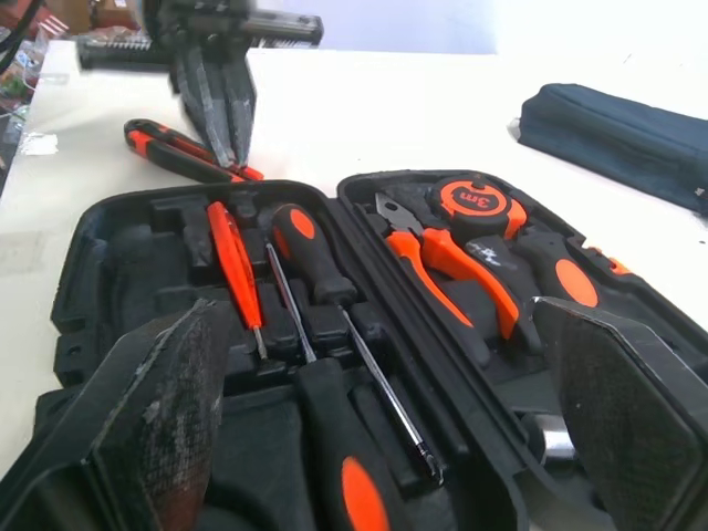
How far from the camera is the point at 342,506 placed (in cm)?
13.9

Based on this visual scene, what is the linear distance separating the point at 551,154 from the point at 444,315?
37.0cm

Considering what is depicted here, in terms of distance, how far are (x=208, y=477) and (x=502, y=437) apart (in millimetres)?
120

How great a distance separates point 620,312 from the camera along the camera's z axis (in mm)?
221

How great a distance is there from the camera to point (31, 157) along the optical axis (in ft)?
1.074

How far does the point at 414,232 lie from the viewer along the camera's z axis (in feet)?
0.905

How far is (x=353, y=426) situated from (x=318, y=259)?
3.85 inches

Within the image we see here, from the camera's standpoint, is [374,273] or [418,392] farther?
[374,273]

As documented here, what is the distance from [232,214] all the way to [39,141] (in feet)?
0.698

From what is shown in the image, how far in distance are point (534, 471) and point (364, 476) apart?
60 millimetres

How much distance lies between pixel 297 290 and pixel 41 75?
45.6cm

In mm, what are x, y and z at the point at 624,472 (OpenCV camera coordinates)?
(42, 32, 67)

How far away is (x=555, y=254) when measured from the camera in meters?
0.262

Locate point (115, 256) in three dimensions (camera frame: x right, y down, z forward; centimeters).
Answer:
(-12.9, -0.6, 23.3)

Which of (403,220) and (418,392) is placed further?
(403,220)

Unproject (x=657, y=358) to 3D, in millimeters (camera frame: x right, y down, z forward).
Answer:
(46, 14, 66)

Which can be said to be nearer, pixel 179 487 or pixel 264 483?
pixel 179 487

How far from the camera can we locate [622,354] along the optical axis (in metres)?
0.069

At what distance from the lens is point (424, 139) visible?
0.460m

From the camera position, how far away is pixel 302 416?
16.6 centimetres

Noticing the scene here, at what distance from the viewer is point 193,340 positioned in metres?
0.076

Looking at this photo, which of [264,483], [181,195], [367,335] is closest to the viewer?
[264,483]

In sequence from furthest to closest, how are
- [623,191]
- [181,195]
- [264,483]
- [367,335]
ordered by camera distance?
[623,191] > [181,195] > [367,335] > [264,483]
